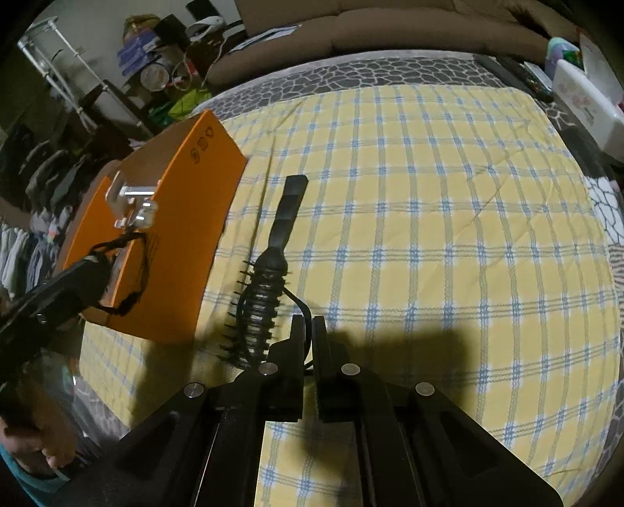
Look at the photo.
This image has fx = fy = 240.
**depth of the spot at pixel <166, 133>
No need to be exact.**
25 cm

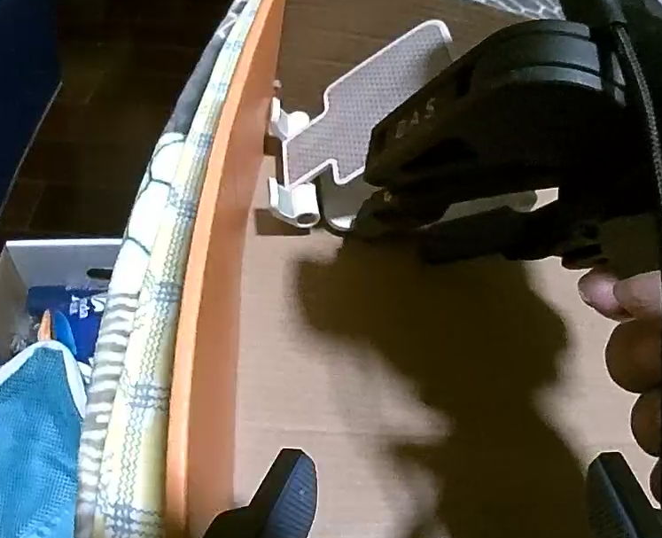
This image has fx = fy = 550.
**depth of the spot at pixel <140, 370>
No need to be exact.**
20 cm

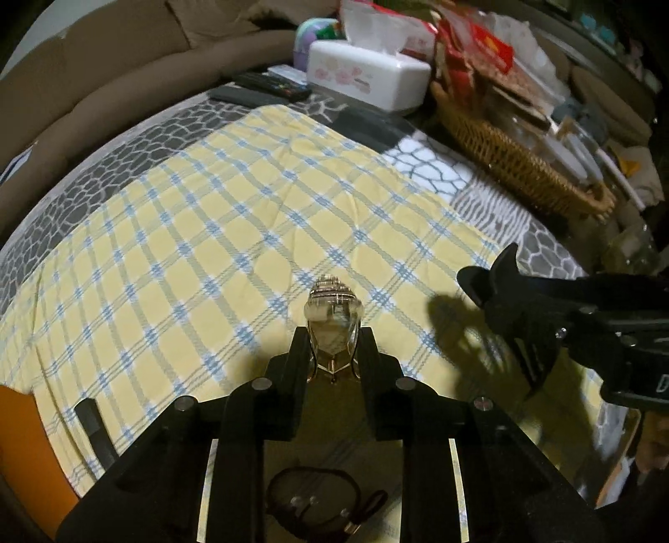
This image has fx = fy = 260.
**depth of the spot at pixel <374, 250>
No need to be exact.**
19 cm

